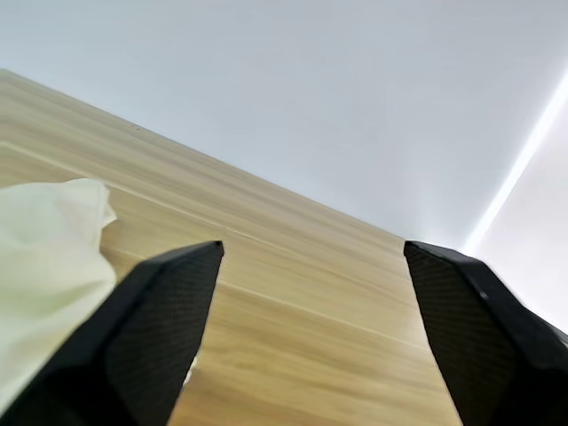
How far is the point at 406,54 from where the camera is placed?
0.51 m

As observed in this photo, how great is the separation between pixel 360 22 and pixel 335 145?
0.702 feet

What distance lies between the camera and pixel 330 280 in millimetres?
340

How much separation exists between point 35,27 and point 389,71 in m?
0.61

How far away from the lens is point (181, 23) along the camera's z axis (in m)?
0.45

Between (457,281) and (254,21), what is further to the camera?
(254,21)

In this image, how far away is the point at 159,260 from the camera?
6.8 centimetres

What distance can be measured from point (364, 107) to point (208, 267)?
54.5 centimetres

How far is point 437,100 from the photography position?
552mm

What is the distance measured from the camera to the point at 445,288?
72 millimetres

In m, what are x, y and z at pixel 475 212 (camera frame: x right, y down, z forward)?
(0.466, -0.040, 0.680)

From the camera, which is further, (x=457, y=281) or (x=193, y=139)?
(x=193, y=139)

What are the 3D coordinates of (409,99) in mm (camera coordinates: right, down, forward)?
(240, -258, 543)

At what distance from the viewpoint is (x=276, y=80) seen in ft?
1.66

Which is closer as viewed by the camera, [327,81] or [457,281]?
[457,281]

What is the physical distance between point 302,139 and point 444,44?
1.041ft

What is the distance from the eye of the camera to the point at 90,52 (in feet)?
1.48
